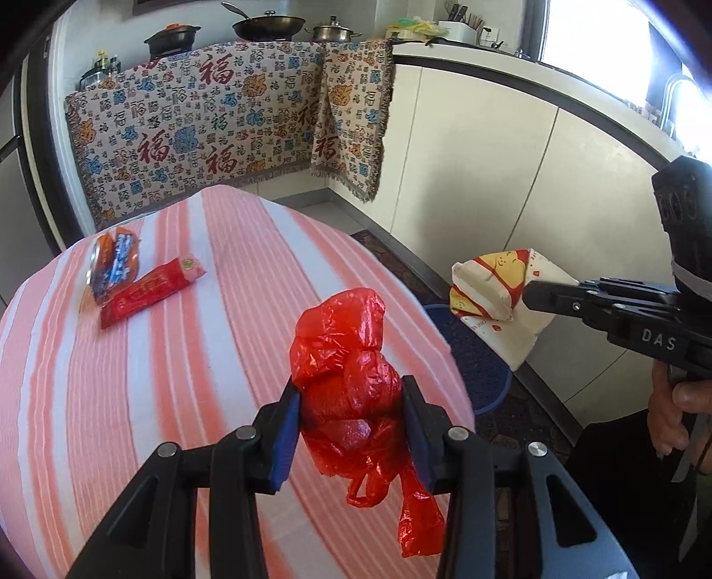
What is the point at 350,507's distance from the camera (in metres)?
0.135

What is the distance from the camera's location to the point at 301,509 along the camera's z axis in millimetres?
131

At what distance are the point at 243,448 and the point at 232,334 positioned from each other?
0.159 metres

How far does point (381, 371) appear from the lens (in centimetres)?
10.0

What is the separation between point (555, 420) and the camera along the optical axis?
0.604m

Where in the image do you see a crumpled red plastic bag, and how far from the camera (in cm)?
[351, 356], 10.1 cm

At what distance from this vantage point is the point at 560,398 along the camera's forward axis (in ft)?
1.890

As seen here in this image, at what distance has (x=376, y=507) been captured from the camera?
0.448 feet

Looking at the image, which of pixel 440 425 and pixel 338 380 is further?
pixel 338 380

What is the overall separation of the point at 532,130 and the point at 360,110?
0.581 meters

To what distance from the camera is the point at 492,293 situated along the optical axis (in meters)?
0.149

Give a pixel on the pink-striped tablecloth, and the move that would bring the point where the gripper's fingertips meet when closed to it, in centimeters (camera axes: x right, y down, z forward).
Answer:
(200, 379), offset (-11.5, 2.0, 4.8)

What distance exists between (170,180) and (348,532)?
1.075 m

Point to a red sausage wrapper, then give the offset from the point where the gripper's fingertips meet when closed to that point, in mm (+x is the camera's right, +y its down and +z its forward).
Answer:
(147, 293), offset (-199, -48, 80)

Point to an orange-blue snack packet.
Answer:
(113, 263)

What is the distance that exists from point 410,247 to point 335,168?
1.549 ft

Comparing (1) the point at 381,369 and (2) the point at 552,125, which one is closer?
(1) the point at 381,369

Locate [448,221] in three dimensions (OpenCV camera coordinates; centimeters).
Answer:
(28.0, -25.0, 73.6)

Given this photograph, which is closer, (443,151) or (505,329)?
(505,329)

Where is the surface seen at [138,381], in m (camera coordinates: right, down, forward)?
(-0.173, 0.060, 0.165)

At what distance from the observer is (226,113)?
0.692 meters
